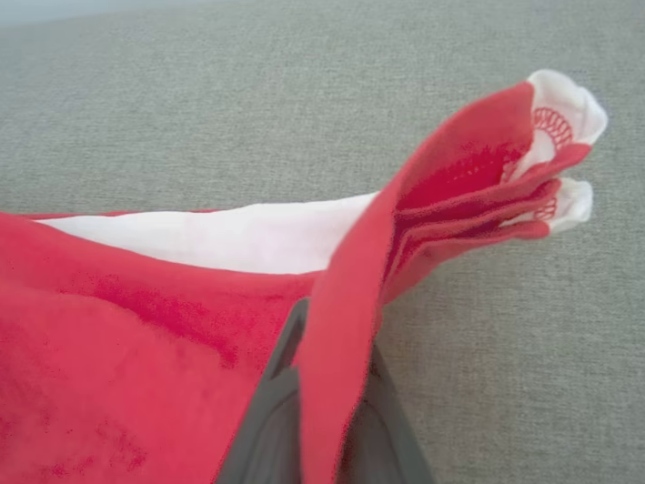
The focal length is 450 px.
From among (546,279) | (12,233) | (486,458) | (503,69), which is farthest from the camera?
(503,69)

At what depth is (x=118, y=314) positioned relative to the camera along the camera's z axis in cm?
17.2

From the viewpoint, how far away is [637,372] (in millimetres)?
139

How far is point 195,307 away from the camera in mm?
168

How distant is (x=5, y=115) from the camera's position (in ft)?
0.982

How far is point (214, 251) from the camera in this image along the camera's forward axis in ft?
0.600

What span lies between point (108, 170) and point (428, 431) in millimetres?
205

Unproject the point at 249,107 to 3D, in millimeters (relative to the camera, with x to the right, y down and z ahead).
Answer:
(-38, -70, 248)

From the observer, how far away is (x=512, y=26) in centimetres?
24.5

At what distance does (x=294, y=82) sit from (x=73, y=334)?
0.166 metres

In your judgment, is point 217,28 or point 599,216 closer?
point 599,216

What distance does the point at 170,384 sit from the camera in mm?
156

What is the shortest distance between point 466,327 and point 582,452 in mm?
55

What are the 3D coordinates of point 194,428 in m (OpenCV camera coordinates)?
(-0.043, 0.063, 0.146)

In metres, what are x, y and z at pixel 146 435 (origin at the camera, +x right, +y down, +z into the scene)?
(-0.062, 0.067, 0.151)

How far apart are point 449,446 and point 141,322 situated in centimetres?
12.1

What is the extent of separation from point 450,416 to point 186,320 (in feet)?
0.335

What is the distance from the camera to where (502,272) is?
167 mm

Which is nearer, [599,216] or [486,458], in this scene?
[486,458]

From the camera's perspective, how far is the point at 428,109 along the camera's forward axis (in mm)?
220

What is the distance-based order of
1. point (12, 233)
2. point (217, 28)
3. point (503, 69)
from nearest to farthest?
1. point (12, 233)
2. point (503, 69)
3. point (217, 28)

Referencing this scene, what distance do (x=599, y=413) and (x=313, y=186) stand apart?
14.3cm

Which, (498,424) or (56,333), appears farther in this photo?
(56,333)
